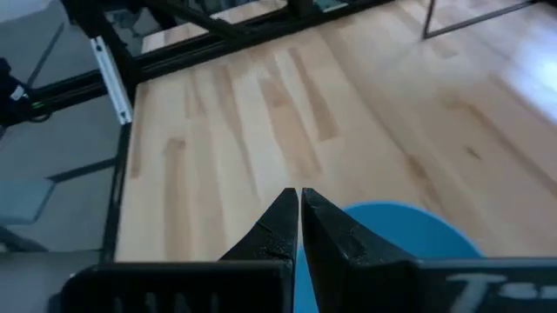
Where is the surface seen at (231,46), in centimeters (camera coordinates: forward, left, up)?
(56.4, 9.0, 21.7)

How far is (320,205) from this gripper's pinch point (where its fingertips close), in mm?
22

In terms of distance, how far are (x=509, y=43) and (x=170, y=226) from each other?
0.56 meters

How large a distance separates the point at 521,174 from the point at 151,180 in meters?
0.46

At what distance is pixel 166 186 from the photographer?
1.300 feet

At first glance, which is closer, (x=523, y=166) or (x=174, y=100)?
(x=523, y=166)

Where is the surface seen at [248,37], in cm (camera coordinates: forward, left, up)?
(56.0, 5.6, 23.2)

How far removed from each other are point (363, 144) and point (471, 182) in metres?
0.13

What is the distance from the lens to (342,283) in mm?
63

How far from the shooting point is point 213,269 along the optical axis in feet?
0.12

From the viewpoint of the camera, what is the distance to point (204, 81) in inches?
20.96

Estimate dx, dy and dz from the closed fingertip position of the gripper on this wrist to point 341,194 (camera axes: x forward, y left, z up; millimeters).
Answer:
(224, -65, -28)

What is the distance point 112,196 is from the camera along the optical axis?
40.6 centimetres

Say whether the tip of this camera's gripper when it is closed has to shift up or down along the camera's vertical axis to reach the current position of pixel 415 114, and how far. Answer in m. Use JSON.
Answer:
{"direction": "up", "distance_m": 0.073}

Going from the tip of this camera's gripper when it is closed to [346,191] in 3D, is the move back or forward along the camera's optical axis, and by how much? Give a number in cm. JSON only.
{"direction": "forward", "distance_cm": 22.5}

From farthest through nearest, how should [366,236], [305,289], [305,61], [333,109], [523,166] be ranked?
1. [305,61]
2. [333,109]
3. [523,166]
4. [305,289]
5. [366,236]

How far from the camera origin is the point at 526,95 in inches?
14.26

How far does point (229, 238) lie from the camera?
329 mm

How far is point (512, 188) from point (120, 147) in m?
0.54

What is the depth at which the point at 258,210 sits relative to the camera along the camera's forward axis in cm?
34.3

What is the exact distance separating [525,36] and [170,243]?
0.59 metres

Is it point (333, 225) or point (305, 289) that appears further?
point (305, 289)

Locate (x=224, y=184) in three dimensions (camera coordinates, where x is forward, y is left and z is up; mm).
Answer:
(378, 70, -40)

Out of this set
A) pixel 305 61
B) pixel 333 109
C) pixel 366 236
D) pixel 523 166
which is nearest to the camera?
pixel 366 236

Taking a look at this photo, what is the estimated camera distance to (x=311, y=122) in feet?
1.35

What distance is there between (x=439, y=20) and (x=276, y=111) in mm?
338

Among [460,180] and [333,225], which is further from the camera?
[460,180]
